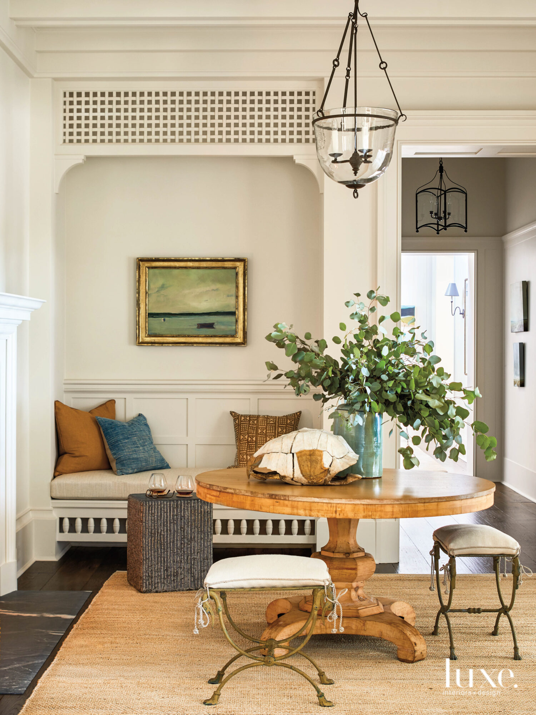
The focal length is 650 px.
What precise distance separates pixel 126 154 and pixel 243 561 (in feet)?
9.44

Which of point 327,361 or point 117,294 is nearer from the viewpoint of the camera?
point 327,361

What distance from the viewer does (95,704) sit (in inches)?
88.7

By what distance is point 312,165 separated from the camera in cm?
413

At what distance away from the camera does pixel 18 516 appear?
152 inches

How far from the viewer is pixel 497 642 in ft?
9.08

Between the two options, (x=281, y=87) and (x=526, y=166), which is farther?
(x=526, y=166)

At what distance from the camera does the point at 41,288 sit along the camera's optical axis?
409 centimetres

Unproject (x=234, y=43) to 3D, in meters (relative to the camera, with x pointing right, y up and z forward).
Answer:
(-0.20, 1.88, 3.92)

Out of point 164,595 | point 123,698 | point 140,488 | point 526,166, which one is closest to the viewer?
point 123,698

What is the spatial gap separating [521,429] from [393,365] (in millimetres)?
4004

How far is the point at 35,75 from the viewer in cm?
401

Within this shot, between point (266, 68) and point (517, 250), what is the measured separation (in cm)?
329

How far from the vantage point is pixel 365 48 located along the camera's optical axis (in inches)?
157

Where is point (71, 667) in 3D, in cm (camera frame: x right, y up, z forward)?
(-76, -120, 253)

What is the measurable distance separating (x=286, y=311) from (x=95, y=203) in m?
1.53

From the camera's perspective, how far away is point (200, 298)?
15.0 feet

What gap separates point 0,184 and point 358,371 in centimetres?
238

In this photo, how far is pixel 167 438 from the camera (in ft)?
15.0

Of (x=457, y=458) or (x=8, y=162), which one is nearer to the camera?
(x=457, y=458)

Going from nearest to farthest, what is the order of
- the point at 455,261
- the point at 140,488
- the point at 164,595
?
the point at 164,595
the point at 140,488
the point at 455,261

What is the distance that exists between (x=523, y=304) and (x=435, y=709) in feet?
14.3

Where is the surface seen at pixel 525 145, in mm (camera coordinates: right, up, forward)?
(1583, 1303, 4027)
